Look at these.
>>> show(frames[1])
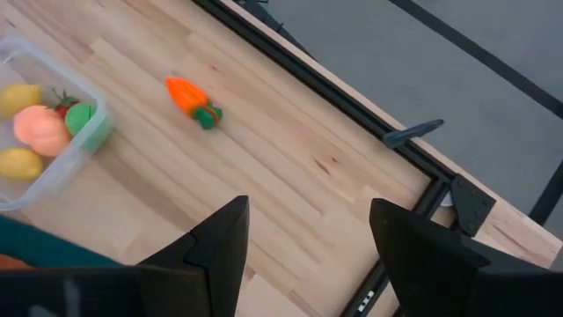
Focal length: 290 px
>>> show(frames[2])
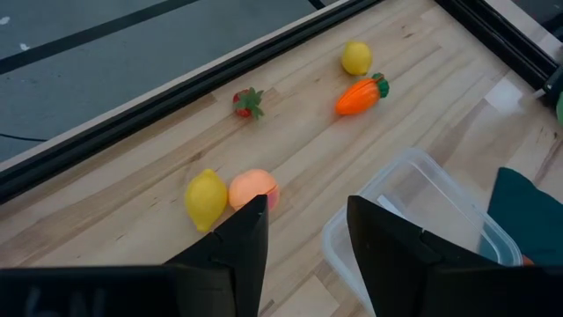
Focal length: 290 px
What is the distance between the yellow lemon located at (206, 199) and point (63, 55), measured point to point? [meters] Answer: 1.38 meters
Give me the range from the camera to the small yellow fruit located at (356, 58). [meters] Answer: 0.41 meters
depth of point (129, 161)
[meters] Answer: 0.31 meters
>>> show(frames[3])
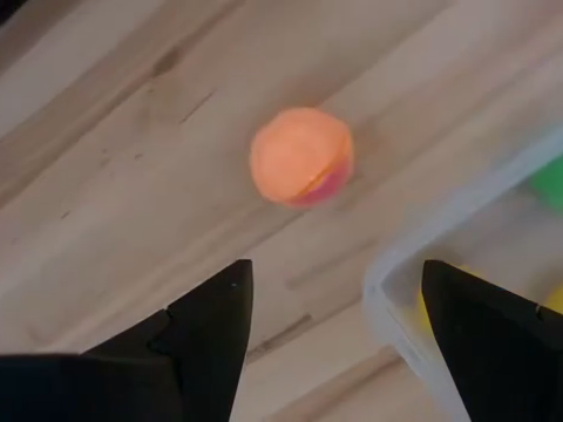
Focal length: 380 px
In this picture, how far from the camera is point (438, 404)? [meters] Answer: 0.27 meters
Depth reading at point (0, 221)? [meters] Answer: 0.24 meters
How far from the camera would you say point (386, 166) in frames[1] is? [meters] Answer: 0.40 meters
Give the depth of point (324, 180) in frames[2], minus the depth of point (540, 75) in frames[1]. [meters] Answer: -0.98 meters
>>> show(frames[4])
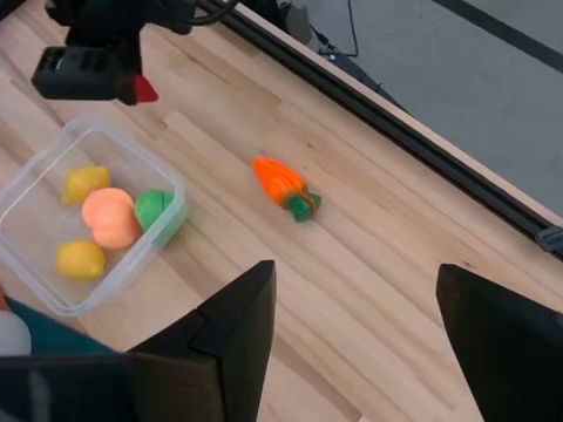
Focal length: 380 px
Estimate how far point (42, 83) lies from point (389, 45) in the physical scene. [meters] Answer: 1.40 meters
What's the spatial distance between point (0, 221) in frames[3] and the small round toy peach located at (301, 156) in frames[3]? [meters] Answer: 0.20 meters
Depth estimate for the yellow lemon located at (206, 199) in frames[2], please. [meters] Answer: 0.28 meters
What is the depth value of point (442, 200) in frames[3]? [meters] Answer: 0.23 meters
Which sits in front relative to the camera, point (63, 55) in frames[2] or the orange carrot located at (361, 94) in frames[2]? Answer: the orange carrot located at (361, 94) in frames[2]
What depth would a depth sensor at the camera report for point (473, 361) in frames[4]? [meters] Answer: 0.09 meters
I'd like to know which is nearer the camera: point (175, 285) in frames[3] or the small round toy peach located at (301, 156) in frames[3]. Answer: the small round toy peach located at (301, 156) in frames[3]
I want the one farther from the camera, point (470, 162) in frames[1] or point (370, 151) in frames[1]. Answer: point (470, 162) in frames[1]
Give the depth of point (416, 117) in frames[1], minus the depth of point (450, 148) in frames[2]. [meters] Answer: 0.87 meters
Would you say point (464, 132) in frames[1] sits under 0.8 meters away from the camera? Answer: nope
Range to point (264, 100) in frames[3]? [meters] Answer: 0.22 meters
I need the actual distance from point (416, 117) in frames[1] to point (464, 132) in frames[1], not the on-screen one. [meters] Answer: 0.23 meters
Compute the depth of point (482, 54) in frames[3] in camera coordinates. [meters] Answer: 0.20 meters
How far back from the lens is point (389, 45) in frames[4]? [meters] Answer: 1.44 meters
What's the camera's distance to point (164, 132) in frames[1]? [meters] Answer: 0.41 meters
